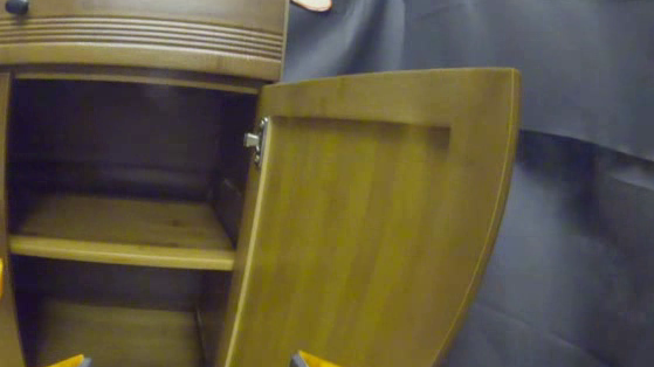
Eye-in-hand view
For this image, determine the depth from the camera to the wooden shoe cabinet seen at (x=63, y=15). Approx. 10.7 in
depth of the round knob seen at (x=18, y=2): Approx. 9.2 in
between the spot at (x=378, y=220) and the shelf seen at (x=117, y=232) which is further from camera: The shelf seen at (x=117, y=232)
